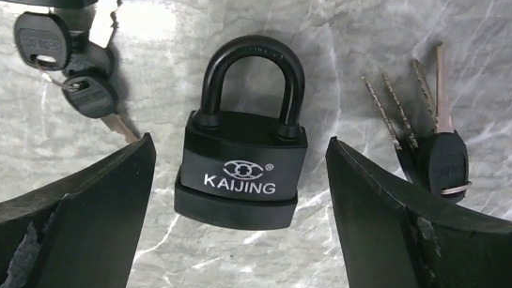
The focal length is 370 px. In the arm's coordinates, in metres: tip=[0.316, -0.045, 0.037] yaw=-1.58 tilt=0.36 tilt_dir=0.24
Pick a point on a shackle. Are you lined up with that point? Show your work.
Shackle: at (256, 46)
Spot straight below the gripper: (239, 142)
Offset right in the picture ≈ 0.006 m
Offset up in the picture ≈ 0.038 m
Picture right, in the arm's axes = (cos(yaw), sin(yaw)) = (cos(-1.58), sin(-1.58)) = (-0.009, -1.000)
Picture up, in the arm's axes = (-sin(yaw), cos(yaw)) = (1.000, -0.009)
Move = offset right * picture right + offset up * picture up = 0.006 * (-0.009, -1.000) + 0.038 * (1.000, -0.009) = (0.038, -0.006) m
Target = tip + move = (0.316, -0.045) + (0.038, -0.006) = (0.354, -0.051) m
Length of the move = sqrt(0.038^2 + (-0.006)^2) = 0.038 m
Lined up (within 0.02 m)? 0.038 >= 0.02, so no
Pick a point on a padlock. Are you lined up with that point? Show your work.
Padlock: at (238, 178)
Spot straight below the gripper: (239, 142)
Offset right in the picture ≈ -0.001 m
Offset up in the picture ≈ -0.017 m
Picture right, in the arm's axes = (cos(yaw), sin(yaw)) = (cos(-1.58), sin(-1.58)) = (-0.009, -1.000)
Picture up, in the arm's axes = (-sin(yaw), cos(yaw)) = (1.000, -0.009)
Move = offset right * picture right + offset up * picture up = -0.001 * (-0.009, -1.000) + (-0.017) * (1.000, -0.009) = (-0.017, 0.001) m
Target = tip + move = (0.316, -0.045) + (-0.017, 0.001) = (0.299, -0.044) m
Length of the move = sqrt((-0.017)^2 + 0.001^2) = 0.017 m
Lined up (within 0.02 m)? 0.017 < 0.02, so yes
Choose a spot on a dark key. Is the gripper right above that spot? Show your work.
Dark key: at (41, 35)
Spot straight below the gripper: (239, 142)
Offset right in the picture ≈ -0.077 m
Offset up in the picture ≈ 0.042 m
Picture right, in the arm's axes = (cos(yaw), sin(yaw)) = (cos(-1.58), sin(-1.58)) = (-0.009, -1.000)
Picture up, in the arm's axes = (-sin(yaw), cos(yaw)) = (1.000, -0.009)
Move = offset right * picture right + offset up * picture up = -0.077 * (-0.009, -1.000) + 0.042 * (1.000, -0.009) = (0.043, 0.077) m
Target = tip + move = (0.316, -0.045) + (0.043, 0.077) = (0.359, 0.032) m
Length of the move = sqrt(0.043^2 + 0.077^2) = 0.088 m
Lined up (within 0.02 m)? 0.088 >= 0.02, so no
